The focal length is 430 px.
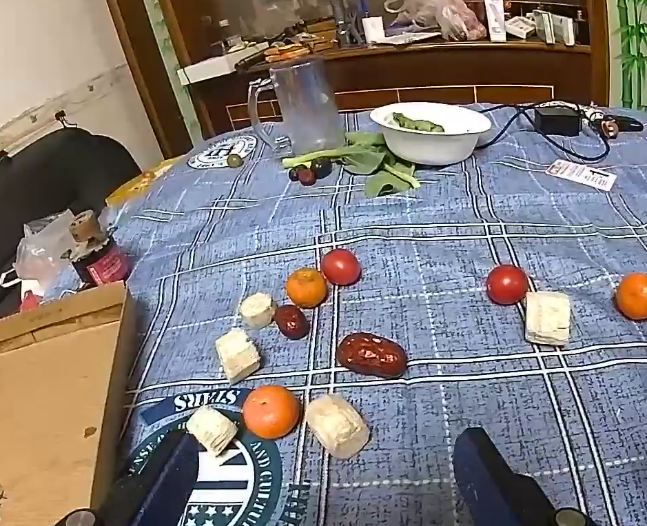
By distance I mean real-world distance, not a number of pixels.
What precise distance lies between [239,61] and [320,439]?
1.210m

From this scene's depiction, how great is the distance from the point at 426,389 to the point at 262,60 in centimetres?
118.0

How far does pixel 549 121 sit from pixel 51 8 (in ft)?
5.742

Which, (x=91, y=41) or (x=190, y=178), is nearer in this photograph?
(x=190, y=178)

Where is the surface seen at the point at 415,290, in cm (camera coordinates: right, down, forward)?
(7.2, 2.1, 33.1)

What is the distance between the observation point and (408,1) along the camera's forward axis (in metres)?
0.986

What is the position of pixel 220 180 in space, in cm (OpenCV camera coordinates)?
(-15.1, -12.4, 60.6)

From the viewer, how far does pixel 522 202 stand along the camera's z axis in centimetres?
40.0

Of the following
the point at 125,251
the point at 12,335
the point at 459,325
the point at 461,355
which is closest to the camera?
the point at 461,355

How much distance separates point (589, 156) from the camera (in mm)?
478

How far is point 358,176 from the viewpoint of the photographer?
52.7 centimetres

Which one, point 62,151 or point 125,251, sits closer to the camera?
point 125,251

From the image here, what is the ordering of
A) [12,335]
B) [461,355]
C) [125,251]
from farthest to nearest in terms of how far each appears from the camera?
1. [125,251]
2. [12,335]
3. [461,355]

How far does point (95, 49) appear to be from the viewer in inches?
56.32

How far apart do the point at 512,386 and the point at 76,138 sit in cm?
145.7

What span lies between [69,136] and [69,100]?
0.967 feet

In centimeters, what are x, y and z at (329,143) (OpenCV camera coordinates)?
(0.7, -17.0, 58.6)

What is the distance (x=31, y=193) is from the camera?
1068 millimetres

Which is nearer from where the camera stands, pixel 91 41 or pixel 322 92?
pixel 322 92

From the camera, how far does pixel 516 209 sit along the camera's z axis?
39.1 centimetres

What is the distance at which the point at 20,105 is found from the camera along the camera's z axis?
1.174 m

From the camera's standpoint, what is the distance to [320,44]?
1.142 m

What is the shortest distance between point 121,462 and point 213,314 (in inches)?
5.96
